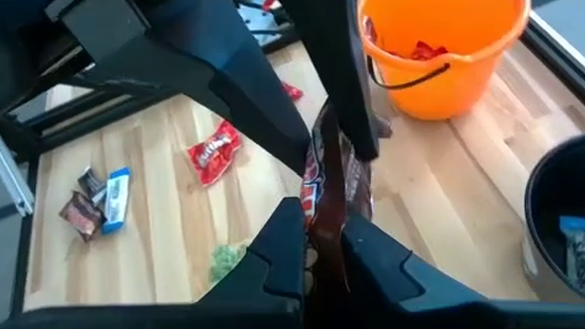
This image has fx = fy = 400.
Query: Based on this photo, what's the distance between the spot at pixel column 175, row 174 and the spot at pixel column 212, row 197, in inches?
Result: roughly 3.0 in
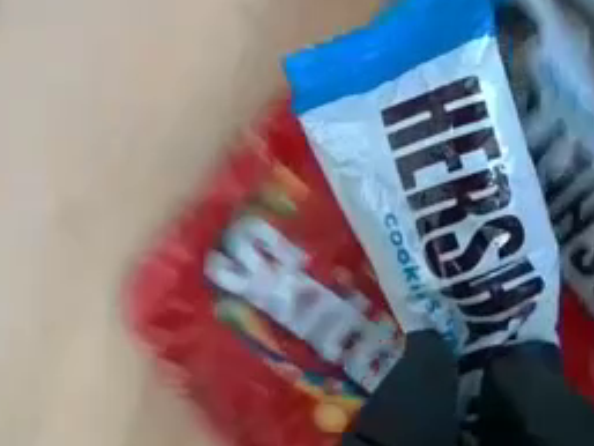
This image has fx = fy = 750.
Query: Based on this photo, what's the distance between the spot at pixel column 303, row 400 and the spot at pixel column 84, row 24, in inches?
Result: roughly 3.6 in
